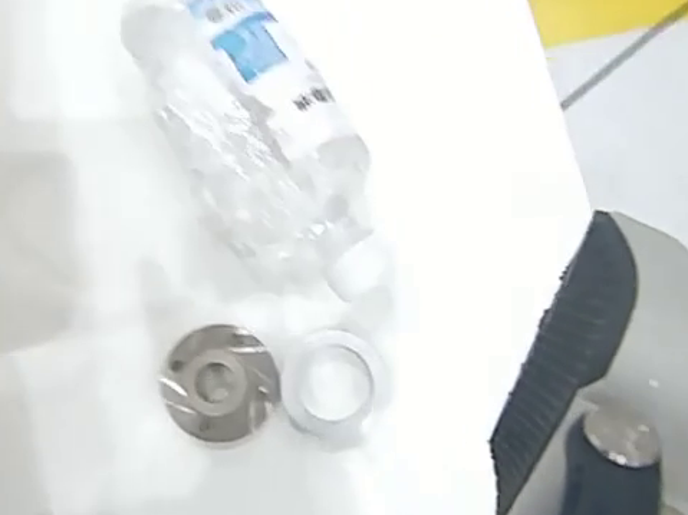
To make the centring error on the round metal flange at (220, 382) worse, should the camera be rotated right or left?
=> Right.
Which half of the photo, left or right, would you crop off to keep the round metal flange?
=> Right.
